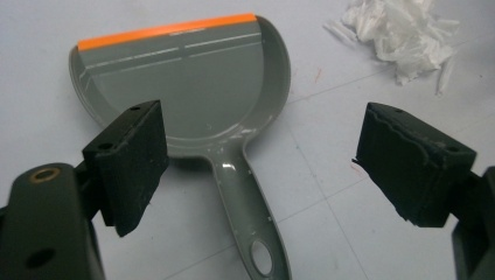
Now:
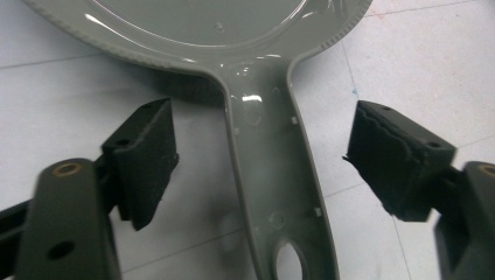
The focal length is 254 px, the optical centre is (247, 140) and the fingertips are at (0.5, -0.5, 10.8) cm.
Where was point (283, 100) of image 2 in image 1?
[243, 162]
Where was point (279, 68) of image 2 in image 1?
[239, 144]
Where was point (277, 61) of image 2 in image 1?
[239, 140]
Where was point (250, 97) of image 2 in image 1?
[227, 164]
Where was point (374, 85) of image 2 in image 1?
[310, 141]
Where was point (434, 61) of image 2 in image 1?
[349, 118]
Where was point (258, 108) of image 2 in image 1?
[232, 169]
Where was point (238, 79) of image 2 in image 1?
[218, 156]
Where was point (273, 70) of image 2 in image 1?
[236, 146]
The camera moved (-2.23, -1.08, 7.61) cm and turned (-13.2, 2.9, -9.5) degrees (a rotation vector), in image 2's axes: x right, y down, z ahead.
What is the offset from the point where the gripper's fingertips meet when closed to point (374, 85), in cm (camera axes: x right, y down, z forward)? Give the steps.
In image 1: (310, 141)
Lens distortion: small
Corrected for the turn = (310, 141) rotated by (13.2, -2.9, 9.5) degrees = (302, 92)
Disparity in x = 302 - 374 = -72 px
Pixels from centre = 302 - 247 = 55 px
Depth = (focal length × move right - pixels from centre × move ahead) / disparity = (254 × (-2.23) - 55 × 7.61) / (-72) = (-566.42 - 418.55) / (-72) = -984.97 / (-72) = 13.7 cm
Right of the camera = (x - centre x) × depth / focal length = (374 - 247) × 13.7 / 254 = 6.8 cm
Down from the camera = (y - centre y) × depth / focal length = (85 - 140) × 13.7 / 254 = -3.0 cm
Offset = (right, down, depth) - fingertips = (6.8, -3.0, 13.7) - (0.5, -0.5, 10.8) = (6.3, -2.5, 2.9) cm
Between the fingers? no
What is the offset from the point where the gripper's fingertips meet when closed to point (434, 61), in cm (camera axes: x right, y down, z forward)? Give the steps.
In image 1: (349, 118)
Lens distortion: small
Corrected for the turn = (349, 118) rotated by (13.2, -2.9, 9.5) degrees = (345, 75)
Disparity in x = 345 - 434 = -89 px
Pixels from centre = 345 - 247 = 98 px
Depth = (focal length × move right - pixels from centre × move ahead) / disparity = (254 × (-2.23) - 98 × 7.61) / (-89) = (-566.42 - 745.78) / (-89) = -1312.2 / (-89) = 14.7 cm
Right of the camera ≈ 11.0 cm
Down from the camera ≈ -4.6 cm
Offset = (right, down, depth) - fingertips = (11.0, -4.6, 14.7) - (0.5, -0.5, 10.8) = (10.5, -4.1, 3.9) cm
Between the fingers? no
